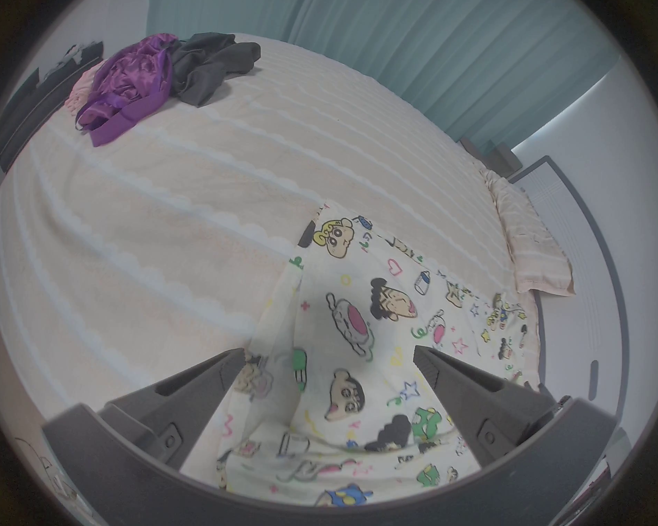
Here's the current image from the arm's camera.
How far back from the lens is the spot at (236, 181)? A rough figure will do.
Measured from the camera, the spot at (236, 181) is 17 centimeters away.
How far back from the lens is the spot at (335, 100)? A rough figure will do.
Measured from the camera, the spot at (335, 100) is 35 centimeters away.
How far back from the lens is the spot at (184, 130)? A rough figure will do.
Measured from the camera, the spot at (184, 130) is 17 centimeters away.
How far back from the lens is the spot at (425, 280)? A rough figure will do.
Measured from the camera, the spot at (425, 280) is 23 centimeters away.
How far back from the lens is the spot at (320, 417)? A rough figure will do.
Measured from the camera, the spot at (320, 417) is 12 centimeters away.
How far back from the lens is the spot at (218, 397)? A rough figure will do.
Measured from the camera, the spot at (218, 397) is 6 centimeters away.
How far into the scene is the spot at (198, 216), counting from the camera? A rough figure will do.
The distance between the lens and the spot at (198, 216) is 14 centimeters.
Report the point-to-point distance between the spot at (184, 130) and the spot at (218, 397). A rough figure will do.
The actual distance between the spot at (184, 130) and the spot at (218, 397) is close to 30 centimeters.
